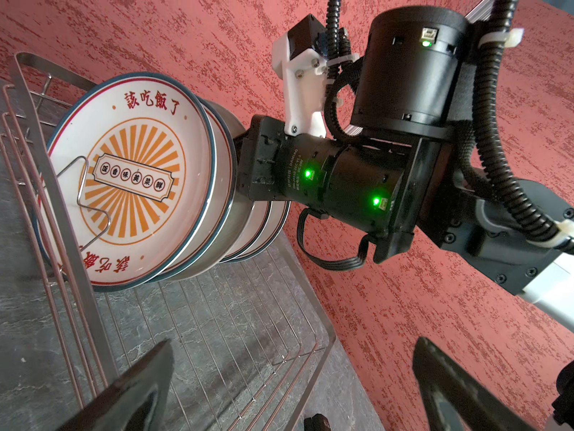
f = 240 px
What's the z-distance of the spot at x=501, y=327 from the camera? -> roughly 55.4 centimeters
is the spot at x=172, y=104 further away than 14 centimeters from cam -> yep
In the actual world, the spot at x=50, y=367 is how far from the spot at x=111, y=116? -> roughly 22.5 centimeters
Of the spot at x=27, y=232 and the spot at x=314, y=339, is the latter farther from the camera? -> yep
